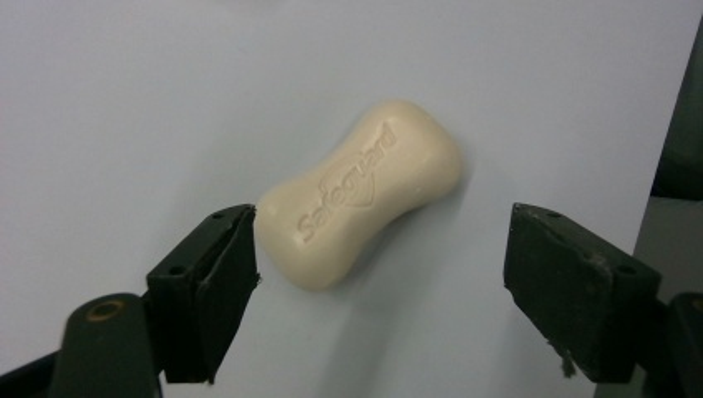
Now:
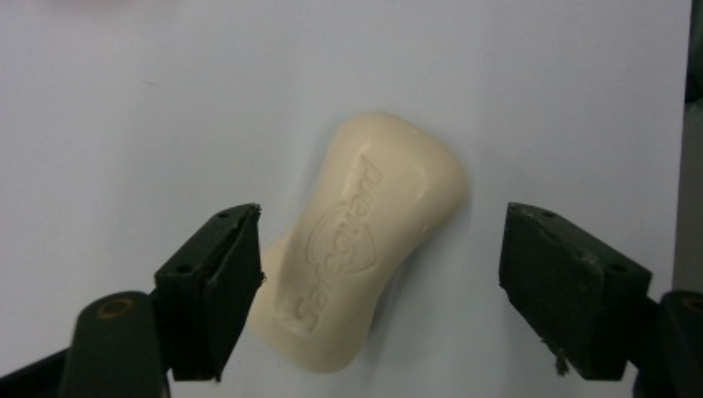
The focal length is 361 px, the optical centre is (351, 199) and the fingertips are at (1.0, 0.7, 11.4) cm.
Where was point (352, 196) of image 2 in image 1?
[368, 150]
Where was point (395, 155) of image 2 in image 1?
[410, 129]
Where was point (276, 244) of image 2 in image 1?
[301, 175]
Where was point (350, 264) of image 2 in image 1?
[351, 199]
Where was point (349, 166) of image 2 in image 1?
[373, 129]
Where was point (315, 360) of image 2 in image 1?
[301, 273]
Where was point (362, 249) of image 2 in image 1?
[364, 190]
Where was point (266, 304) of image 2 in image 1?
[277, 213]
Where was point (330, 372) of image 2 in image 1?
[312, 291]
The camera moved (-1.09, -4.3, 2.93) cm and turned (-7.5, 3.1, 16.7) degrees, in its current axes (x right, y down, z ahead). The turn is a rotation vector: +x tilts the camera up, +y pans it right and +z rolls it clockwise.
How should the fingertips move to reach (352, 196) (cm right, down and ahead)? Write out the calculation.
Match in image 1: (368, 150)
Lens distortion: small
Without the rotation = (368, 150) rotated by (7.5, -3.1, -16.7) degrees = (327, 101)
Parallax in y = 101 - 196 = -95 px
Pixels from centre = 101 - 199 = -98 px
Depth = (focal length * move down - pixels from centre * move ahead) / parallax = (361 * (-4.3) - (-98) * 2.93) / (-95) = (-1552.3 - (-287.14)) / (-95) = -1265.16 / (-95) = 13.3 cm
Right of the camera = (x - centre x) * depth / focal length = (352 - 351) * 13.3 / 361 = 0.0 cm
Down from the camera = (y - centre y) * depth / focal length = (196 - 199) * 13.3 / 361 = -0.1 cm
From the fingertips = (right, down, depth) - fingertips = (0.0, -0.1, 13.3) - (1.0, 0.7, 11.4) = (-1.0, -0.8, 1.9) cm
Between the fingers? no
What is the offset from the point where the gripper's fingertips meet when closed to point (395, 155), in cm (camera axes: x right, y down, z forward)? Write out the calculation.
Match in image 1: (410, 129)
Lens distortion: small
Without the rotation = (410, 129) rotated by (7.5, -3.1, -16.7) degrees = (362, 68)
Parallax in y = 68 - 155 = -87 px
Pixels from centre = 68 - 199 = -131 px
Depth = (focal length * move down - pixels from centre * move ahead) / parallax = (361 * (-4.3) - (-131) * 2.93) / (-87) = (-1552.3 - (-383.83)) / (-87) = -1168.47 / (-87) = 13.4 cm
Right of the camera = (x - centre x) * depth / focal length = (395 - 351) * 13.4 / 361 = 1.6 cm
Down from the camera = (y - centre y) * depth / focal length = (155 - 199) * 13.4 / 361 = -1.6 cm
From the fingertips = (right, down, depth) - fingertips = (1.6, -1.6, 13.4) - (1.0, 0.7, 11.4) = (0.6, -2.3, 2.0) cm
Between the fingers? no
